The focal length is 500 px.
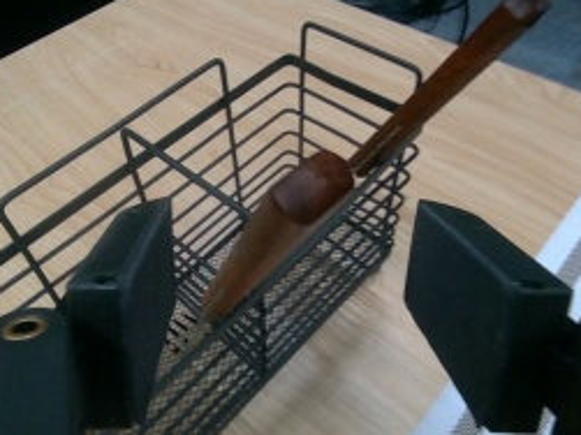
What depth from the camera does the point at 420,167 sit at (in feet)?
1.262

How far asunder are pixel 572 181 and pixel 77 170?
14.49 inches

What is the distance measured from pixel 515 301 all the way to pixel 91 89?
45.5 centimetres

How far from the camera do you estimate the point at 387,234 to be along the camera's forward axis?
290 millimetres

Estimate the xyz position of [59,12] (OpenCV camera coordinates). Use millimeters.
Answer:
(-451, -399, 933)

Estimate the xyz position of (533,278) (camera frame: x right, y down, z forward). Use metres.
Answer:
(0.035, 0.009, 0.076)

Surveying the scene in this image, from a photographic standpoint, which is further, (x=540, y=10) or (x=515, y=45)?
(x=515, y=45)

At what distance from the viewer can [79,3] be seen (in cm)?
97.5

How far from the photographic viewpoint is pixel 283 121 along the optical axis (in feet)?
1.384

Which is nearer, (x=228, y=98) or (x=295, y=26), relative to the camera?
(x=228, y=98)

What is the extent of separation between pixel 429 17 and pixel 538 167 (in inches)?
57.51

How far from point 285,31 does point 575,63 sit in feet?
4.373

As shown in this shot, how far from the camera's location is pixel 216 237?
330 mm

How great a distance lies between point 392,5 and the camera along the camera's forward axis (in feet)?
5.643

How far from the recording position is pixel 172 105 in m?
0.432

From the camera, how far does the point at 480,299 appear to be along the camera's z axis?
3.19 inches

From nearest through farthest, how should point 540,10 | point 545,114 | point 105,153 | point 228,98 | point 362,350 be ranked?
point 540,10 → point 228,98 → point 362,350 → point 105,153 → point 545,114

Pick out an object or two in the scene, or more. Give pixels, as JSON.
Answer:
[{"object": "wooden handle", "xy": [274, 225]}]
